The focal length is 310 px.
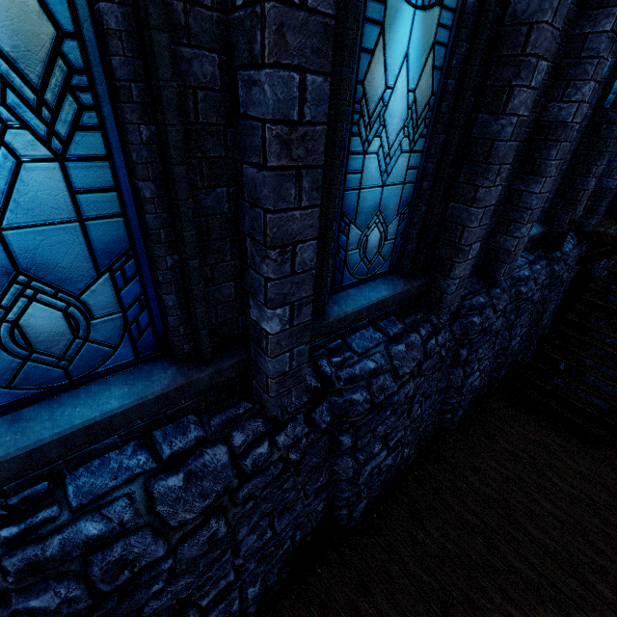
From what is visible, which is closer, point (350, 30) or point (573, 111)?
point (350, 30)

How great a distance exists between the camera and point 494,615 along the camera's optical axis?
13.1 feet

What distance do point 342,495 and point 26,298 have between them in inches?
172

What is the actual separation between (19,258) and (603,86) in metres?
8.82

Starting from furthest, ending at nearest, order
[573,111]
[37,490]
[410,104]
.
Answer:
[573,111]
[410,104]
[37,490]

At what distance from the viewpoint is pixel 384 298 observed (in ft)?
12.5

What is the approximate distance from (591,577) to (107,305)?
23.1ft

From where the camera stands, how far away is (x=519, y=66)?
3086mm

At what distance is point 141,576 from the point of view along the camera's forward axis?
245 cm

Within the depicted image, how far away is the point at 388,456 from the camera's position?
16.3ft

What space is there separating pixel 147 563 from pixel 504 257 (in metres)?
6.41

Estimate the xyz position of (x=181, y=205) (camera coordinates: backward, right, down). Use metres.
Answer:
(-1.89, -0.78, -0.63)

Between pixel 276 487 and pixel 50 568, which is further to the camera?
pixel 276 487

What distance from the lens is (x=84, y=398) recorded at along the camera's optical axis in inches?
85.2

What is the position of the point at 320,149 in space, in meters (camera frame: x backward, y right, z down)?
(-1.96, 0.08, -1.01)

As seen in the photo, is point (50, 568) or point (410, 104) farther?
point (410, 104)

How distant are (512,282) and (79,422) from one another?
7.36m

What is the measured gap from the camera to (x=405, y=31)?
100 inches

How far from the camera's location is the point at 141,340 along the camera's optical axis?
232 centimetres

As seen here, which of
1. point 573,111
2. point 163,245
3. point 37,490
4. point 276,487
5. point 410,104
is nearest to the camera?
point 163,245

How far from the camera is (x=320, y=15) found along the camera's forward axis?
1.59m

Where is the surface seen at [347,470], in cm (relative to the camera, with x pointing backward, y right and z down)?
(-422, 53, 222)

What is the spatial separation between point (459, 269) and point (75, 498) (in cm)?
466
